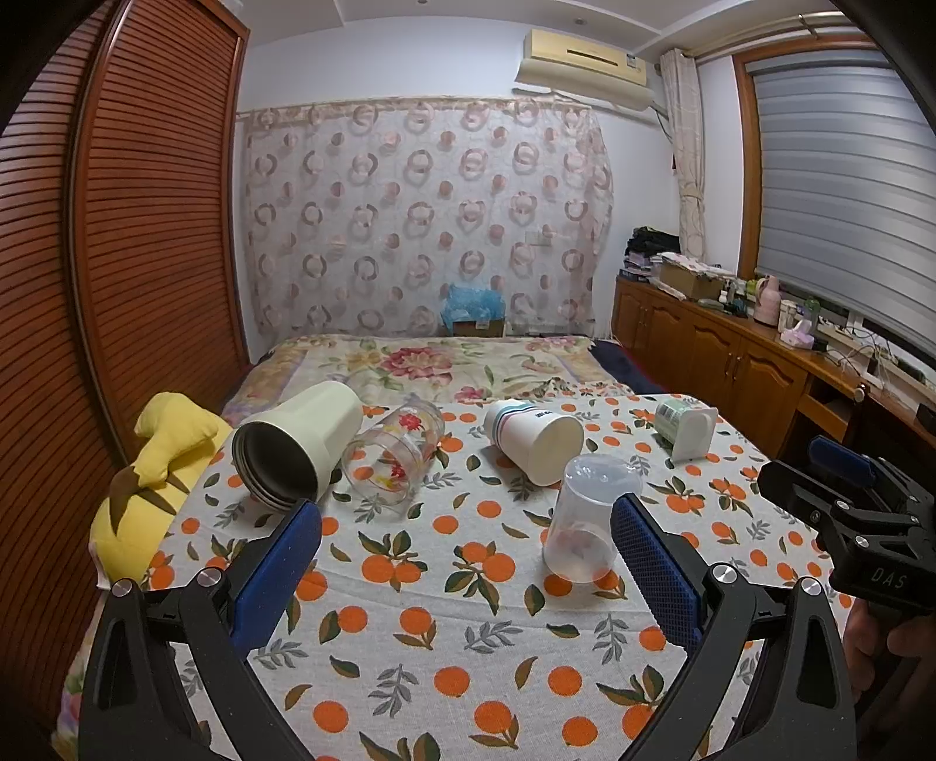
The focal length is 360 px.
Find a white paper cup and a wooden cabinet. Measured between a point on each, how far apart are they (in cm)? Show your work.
White paper cup: pixel (536, 436), depth ≈ 30.2 cm
Wooden cabinet: pixel (730, 350), depth ≈ 128.1 cm
Offset in the image plane ≈ 114.4 cm
Depth offset = 128.1 − 30.2 = 97.9 cm
Straight-line distance = √(offset in the image plane² + depth offset²) = √(114.4² + 97.9²) = 150.6 cm
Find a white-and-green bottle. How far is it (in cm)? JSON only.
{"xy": [688, 424], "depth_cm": 34.8}
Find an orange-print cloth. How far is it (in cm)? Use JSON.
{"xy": [444, 592], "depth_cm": 22.5}
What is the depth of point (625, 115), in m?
1.696
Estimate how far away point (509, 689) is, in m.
0.159
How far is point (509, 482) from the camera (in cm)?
33.6
